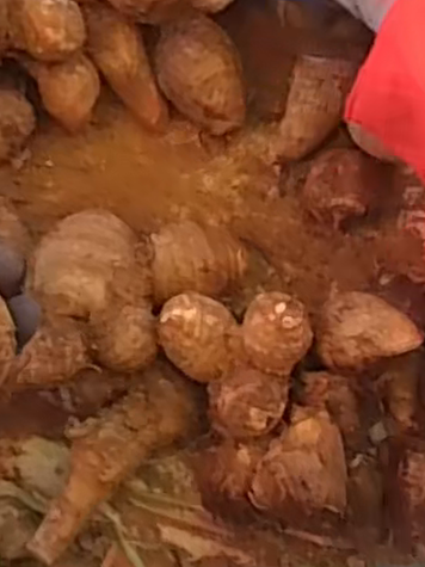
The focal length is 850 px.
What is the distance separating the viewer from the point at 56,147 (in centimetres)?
52.5

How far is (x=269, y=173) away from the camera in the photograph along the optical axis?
510mm

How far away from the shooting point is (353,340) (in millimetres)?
403

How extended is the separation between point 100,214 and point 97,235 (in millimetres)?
22

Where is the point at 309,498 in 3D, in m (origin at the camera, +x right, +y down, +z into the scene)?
(0.045, 0.099, 0.384)

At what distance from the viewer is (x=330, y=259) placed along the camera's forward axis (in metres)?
0.497

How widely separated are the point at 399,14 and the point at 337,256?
0.494ft

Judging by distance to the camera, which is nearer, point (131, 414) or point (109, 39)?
point (131, 414)

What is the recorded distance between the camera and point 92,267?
43.2 centimetres

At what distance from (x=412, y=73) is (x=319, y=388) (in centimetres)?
15.4

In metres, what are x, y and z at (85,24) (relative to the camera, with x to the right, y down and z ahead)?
(-0.069, -0.140, 0.483)

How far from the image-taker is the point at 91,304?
428 millimetres

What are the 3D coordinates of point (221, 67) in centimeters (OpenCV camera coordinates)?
(0.5, -11.7, 48.2)

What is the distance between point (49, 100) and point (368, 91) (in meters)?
0.187

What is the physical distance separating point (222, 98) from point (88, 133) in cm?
8.8

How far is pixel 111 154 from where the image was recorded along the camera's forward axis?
523mm

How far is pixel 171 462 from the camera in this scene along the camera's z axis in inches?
18.45

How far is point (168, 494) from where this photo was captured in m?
0.465

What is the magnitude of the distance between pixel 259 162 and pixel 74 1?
134mm
